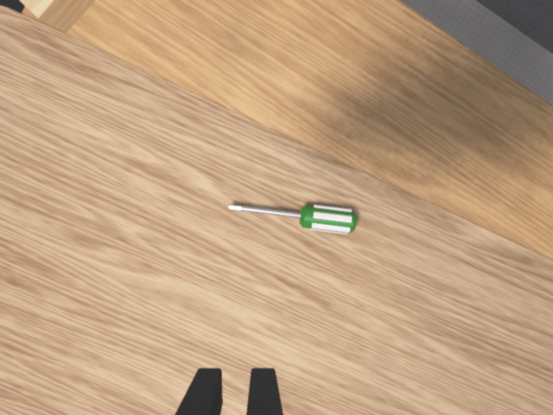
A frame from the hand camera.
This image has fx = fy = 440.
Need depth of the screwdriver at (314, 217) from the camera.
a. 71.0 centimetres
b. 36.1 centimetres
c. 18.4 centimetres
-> b.
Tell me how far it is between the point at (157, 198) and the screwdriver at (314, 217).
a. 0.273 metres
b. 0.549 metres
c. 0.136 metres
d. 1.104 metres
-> c.
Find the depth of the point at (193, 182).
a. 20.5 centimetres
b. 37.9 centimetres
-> b.
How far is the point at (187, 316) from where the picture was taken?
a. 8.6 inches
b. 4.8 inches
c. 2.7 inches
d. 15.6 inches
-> d.
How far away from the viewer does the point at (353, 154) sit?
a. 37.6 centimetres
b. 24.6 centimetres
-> a.
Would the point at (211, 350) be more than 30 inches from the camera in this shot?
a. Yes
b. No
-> b.
